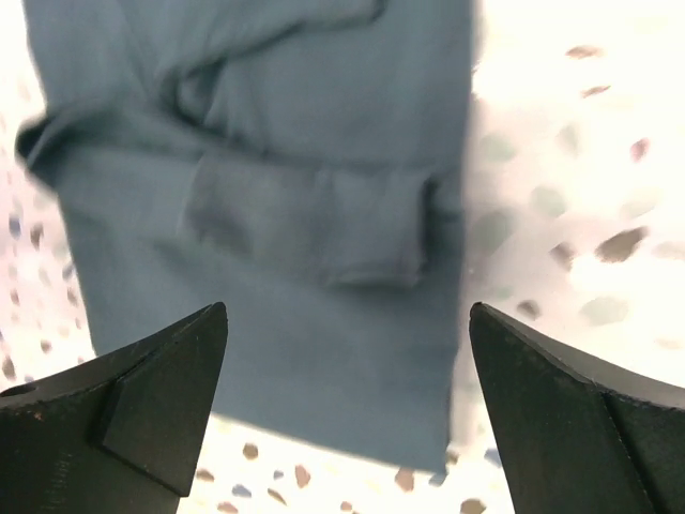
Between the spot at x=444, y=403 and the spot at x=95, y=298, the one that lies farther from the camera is the spot at x=95, y=298.
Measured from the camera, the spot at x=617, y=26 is 5.8 inches away.
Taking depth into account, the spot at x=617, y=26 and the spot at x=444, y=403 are 6.8 inches apart.
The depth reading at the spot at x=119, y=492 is 3.2 inches.
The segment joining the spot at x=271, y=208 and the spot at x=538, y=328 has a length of 5.3 inches.
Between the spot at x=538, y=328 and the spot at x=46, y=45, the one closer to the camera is the spot at x=538, y=328.
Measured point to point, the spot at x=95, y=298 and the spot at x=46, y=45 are 5.9 inches apart.
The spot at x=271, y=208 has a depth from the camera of 7.9 inches.
